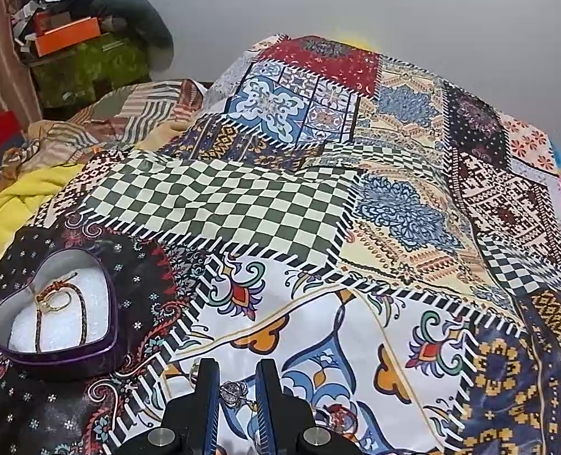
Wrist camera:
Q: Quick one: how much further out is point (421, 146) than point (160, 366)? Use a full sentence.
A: Point (421, 146) is farther from the camera than point (160, 366) by 349 mm.
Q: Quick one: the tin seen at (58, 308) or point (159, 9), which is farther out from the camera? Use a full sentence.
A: Of point (159, 9) and the tin seen at (58, 308), the one with the larger depth is point (159, 9).
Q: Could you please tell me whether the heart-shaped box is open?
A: Yes, it is open.
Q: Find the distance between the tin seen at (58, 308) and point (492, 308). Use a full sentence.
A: The Euclidean distance from the tin seen at (58, 308) to point (492, 308) measures 321 mm.
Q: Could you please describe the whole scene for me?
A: A patchwork-patterned cover with checks, florals and ornate motifs is spread over a raised surface against a plain pale wall. An open heart-shaped box holding a cord with a gold-coloured piece sits on the left, while two dark gripper jaws reach in from the bottom near a small silvery ornament. Yellow fabric and other patterned cloth lie on the left, with assorted items in the back corner.
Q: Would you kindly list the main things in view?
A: There is a patchwork-patterned cover, an open heart-shaped box with a cord bracelet-like item inside, a small silvery ornament, yellow fabric, other patterned cloth, some items in the back corner, and the dark gripper jaws.
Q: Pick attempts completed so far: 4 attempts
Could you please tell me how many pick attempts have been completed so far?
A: 4 attempts
